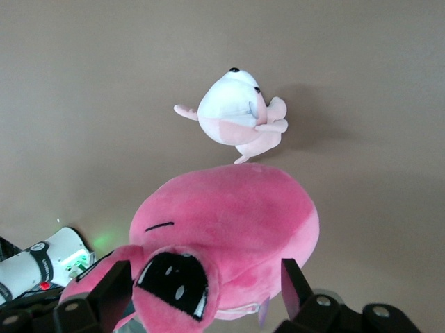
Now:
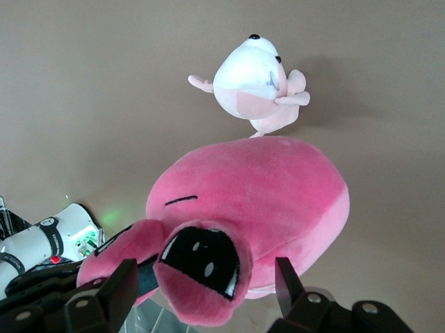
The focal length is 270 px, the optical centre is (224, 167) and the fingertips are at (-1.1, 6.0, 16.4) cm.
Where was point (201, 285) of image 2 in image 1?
[171, 307]
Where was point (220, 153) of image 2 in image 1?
[197, 181]
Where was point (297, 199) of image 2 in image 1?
[266, 223]
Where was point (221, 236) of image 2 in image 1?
[192, 260]
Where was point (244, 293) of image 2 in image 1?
[213, 314]
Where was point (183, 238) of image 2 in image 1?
[157, 263]
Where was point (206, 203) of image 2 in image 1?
[181, 229]
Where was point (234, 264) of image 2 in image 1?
[203, 287]
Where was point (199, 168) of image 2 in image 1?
[177, 195]
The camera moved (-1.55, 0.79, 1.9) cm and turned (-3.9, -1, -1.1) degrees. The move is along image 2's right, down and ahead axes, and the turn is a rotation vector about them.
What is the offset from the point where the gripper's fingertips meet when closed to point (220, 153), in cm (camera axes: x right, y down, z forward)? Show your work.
Same point in image 1: (197, 181)
Lens distortion: small
Without the rotation = (197, 181) rotated by (3.9, 1, 1.1) degrees = (202, 162)
Disparity in x = 202 - 220 = -18 px
Pixels from centre = 202 - 224 = -22 px
Depth = (focal length × move right - pixels from centre × move ahead) / disparity = (270 × (-1.55) - (-22) × 1.9) / (-18) = (-418.5 - (-41.8)) / (-18) = -376.7 / (-18) = 20.9 cm
Right of the camera = (x - centre x) × depth / focal length = (220 - 224) × 20.9 / 270 = -0.3 cm
Down from the camera = (y - centre y) × depth / focal length = (153 - 167) × 20.9 / 270 = -1.1 cm
From the fingertips = (right, down, depth) - fingertips = (-0.3, -1.1, 20.9) - (-1.1, 6.0, 16.4) = (0.8, -7.1, 4.5) cm
Between the fingers? no
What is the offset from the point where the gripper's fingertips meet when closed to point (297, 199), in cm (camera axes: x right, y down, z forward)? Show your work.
Same point in image 1: (266, 223)
Lens distortion: small
Without the rotation = (266, 223) rotated by (3.9, 1, 1.1) degrees = (269, 205)
Disparity in x = 269 - 297 = -28 px
Pixels from centre = 269 - 224 = 45 px
Depth = (focal length × move right - pixels from centre × move ahead) / disparity = (270 × (-1.55) - 45 × 1.9) / (-28) = (-418.5 - 85.5) / (-28) = -504 / (-28) = 18.0 cm
Right of the camera = (x - centre x) × depth / focal length = (297 - 224) × 18.0 / 270 = 4.9 cm
Down from the camera = (y - centre y) × depth / focal length = (199 - 167) × 18.0 / 270 = 2.1 cm
From the fingertips = (right, down, depth) - fingertips = (4.9, 2.1, 18.0) - (-1.1, 6.0, 16.4) = (6.0, -3.9, 1.6) cm
Between the fingers? no
